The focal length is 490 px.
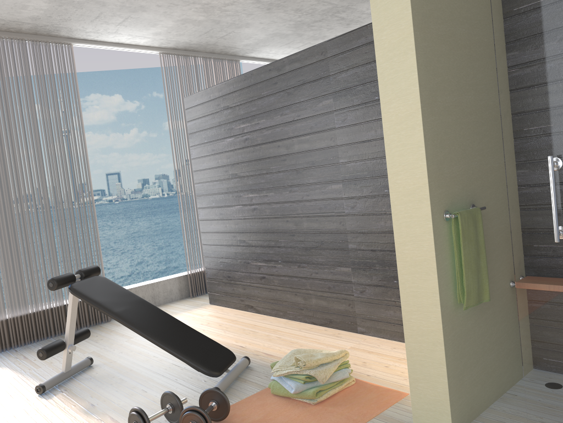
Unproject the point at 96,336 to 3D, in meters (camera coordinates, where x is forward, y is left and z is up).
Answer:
(4.38, 1.66, -1.12)

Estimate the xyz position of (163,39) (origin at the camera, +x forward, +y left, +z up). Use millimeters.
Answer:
(4999, 1215, 1762)

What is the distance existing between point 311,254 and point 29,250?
2556mm

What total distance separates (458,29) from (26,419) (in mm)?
3103

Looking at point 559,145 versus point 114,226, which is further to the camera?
point 114,226

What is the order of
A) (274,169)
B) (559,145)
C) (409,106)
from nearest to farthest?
(559,145), (409,106), (274,169)

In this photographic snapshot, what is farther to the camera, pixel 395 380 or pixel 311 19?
pixel 311 19

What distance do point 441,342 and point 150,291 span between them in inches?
149

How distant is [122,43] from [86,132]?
97.2ft

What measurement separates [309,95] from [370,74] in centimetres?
58

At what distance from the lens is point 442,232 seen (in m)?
2.10

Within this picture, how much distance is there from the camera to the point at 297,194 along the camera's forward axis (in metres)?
3.91

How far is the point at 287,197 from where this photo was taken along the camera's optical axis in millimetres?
4002

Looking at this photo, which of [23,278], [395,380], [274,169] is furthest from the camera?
[23,278]

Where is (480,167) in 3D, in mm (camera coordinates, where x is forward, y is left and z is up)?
(2355, -963, 214)

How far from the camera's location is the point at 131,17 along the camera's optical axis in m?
4.30

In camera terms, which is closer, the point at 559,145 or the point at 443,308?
the point at 559,145

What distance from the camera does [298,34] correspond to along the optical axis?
5.39 metres

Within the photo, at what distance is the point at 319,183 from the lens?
12.2 ft

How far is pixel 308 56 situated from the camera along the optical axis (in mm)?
3628

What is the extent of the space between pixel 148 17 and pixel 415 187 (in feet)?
10.8

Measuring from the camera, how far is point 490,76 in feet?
8.05

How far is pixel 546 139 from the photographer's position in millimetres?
1707
